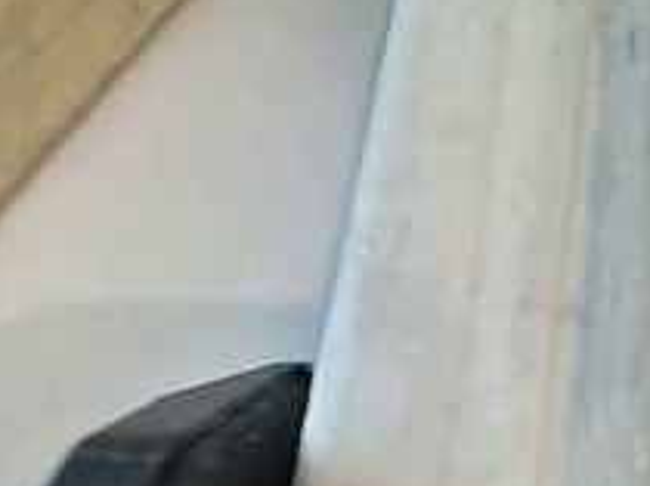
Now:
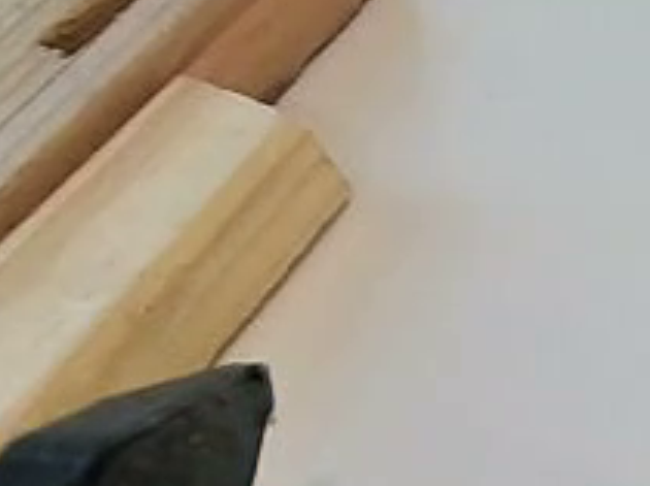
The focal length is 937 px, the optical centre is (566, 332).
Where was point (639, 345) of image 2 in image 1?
out of view
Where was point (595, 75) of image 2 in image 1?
out of view
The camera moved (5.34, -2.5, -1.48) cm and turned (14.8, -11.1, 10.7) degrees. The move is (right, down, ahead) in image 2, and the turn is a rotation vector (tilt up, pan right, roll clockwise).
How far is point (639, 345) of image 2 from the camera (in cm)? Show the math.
Match in image 1: out of view, so can't triangulate
Depth by eye ≈ 13.6 cm
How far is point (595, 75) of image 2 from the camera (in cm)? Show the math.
Match in image 1: out of view, so can't triangulate
Depth by eye ≈ 17.8 cm
